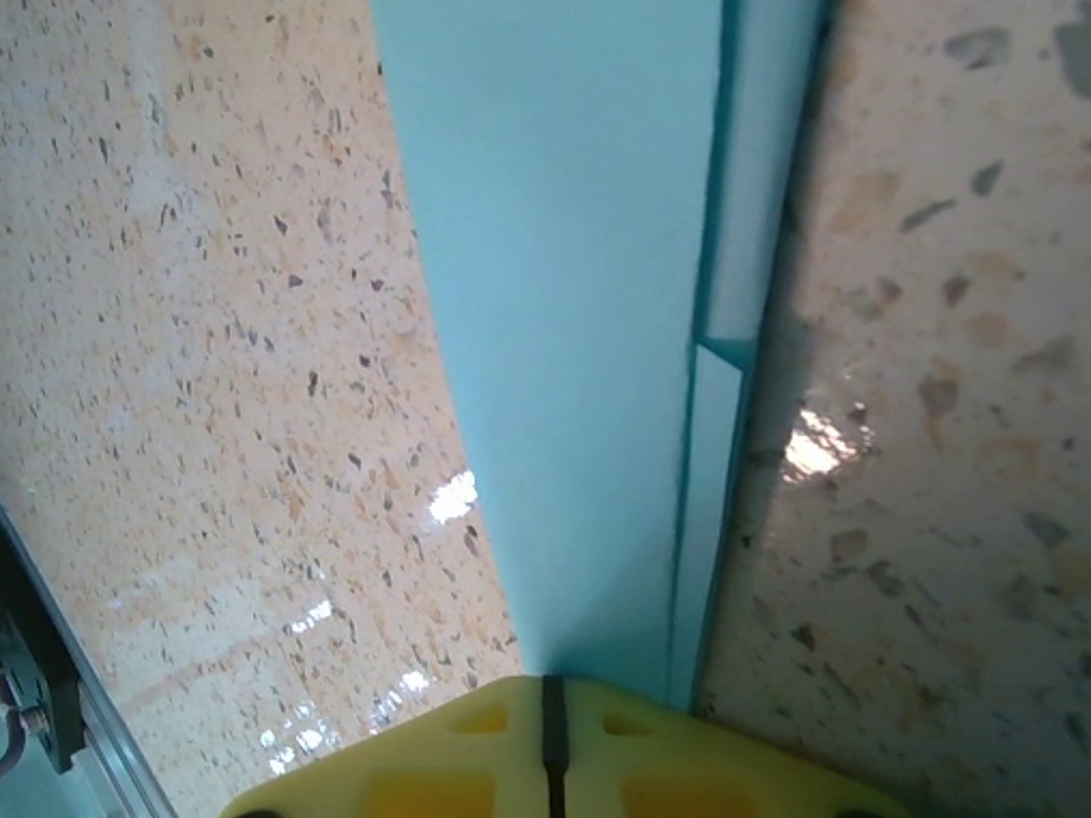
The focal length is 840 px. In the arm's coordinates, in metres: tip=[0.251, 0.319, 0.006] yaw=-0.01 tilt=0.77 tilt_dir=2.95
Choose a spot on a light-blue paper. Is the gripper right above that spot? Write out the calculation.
Light-blue paper: at (598, 52)
Going straight down, the gripper lands at: (575, 710)
Error right in the image ~ 0.005 m
Error up in the image ~ 0.068 m
Image right, in the arm's axes = (cos(yaw), sin(yaw)) = (cos(-0.01), sin(-0.01)) = (1.000, -0.010)
Image up, in the arm's axes = (-sin(yaw), cos(yaw)) = (0.010, 1.000)
Move = error right * image right + error up * image up = 0.005 * (1.000, -0.010) + 0.068 * (0.010, 1.000) = (0.006, 0.068) m
Goal = tip + move = (0.251, 0.319) + (0.006, 0.068) = (0.257, 0.387) m
Length of the move = sqrt(0.006**2 + 0.068**2) = 0.068 m
Lined up (within 0.02 m)? 0.068 >= 0.02, so no
